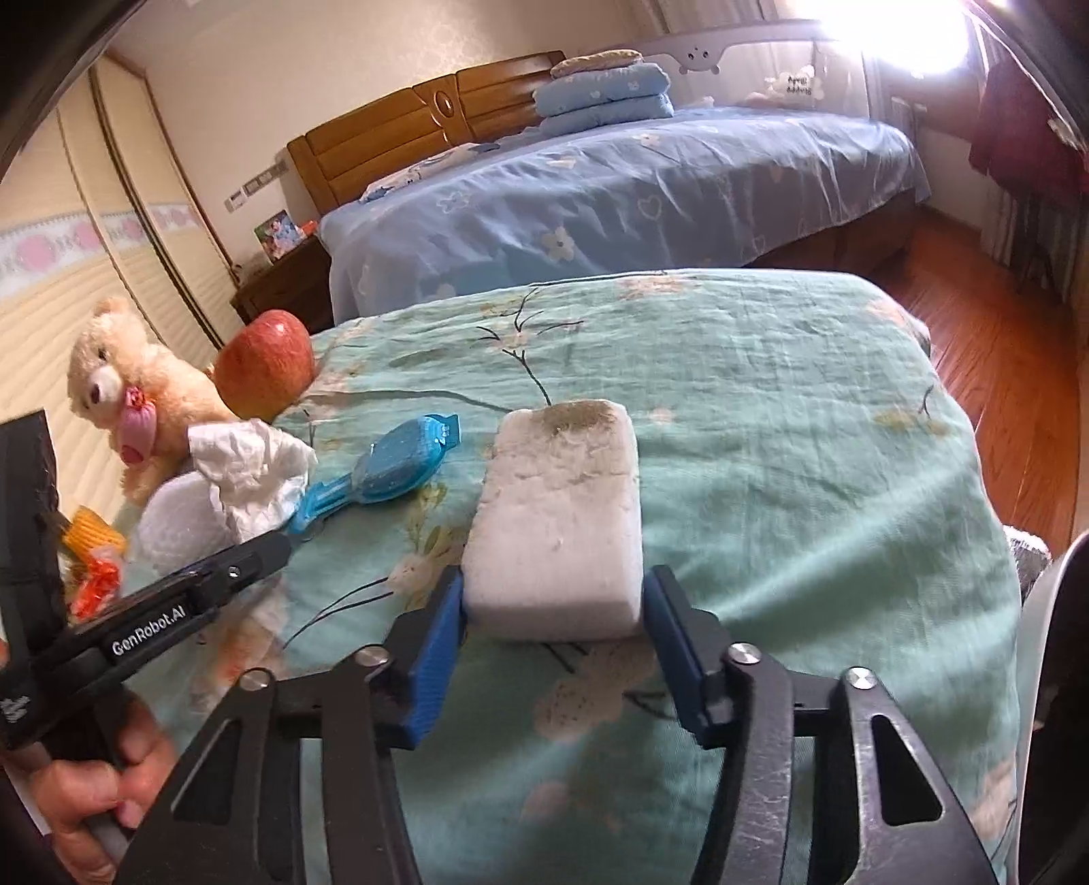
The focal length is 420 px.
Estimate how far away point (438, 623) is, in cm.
8.9
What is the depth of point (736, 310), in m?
0.192
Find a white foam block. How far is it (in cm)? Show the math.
Position in the image: (553, 551)
Edges: (472, 524), (640, 518)
Size in the image = sqrt((640 - 472)^2 + (524 - 518)^2) = 168 px
Physical size ≈ 4.7 cm
Distance from the camera = focal length * physical size / size in the image = 420 * 4.7 / 168 = 11.8 cm
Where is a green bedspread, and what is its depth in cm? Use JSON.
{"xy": [810, 489], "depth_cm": 12.1}
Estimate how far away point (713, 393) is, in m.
0.163
